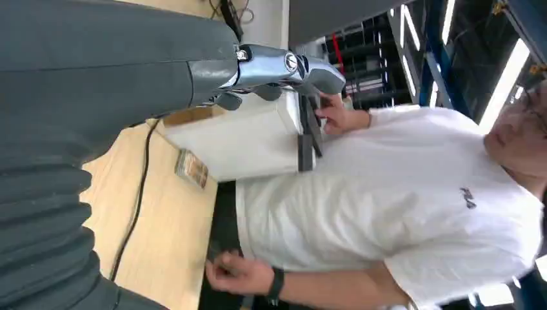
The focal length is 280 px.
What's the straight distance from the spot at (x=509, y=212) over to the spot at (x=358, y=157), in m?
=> The vector from the spot at (x=509, y=212) to the spot at (x=358, y=157) has a length of 0.270 m.
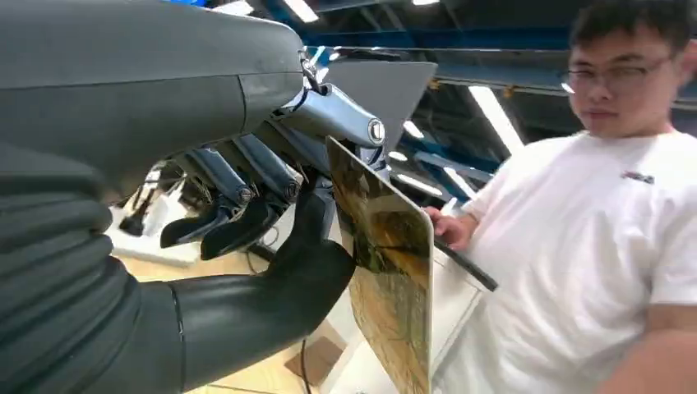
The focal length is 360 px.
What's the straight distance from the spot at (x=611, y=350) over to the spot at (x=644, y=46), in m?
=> The vector from the spot at (x=611, y=350) to the spot at (x=644, y=46) has a length of 0.417 m.
